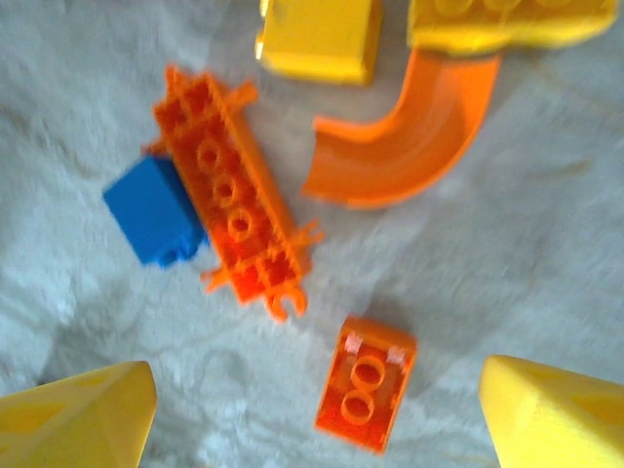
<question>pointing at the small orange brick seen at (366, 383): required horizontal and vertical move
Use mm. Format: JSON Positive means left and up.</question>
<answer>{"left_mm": -21, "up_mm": -50}</answer>
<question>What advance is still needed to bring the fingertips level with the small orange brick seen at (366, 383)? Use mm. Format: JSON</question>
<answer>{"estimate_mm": 45}</answer>
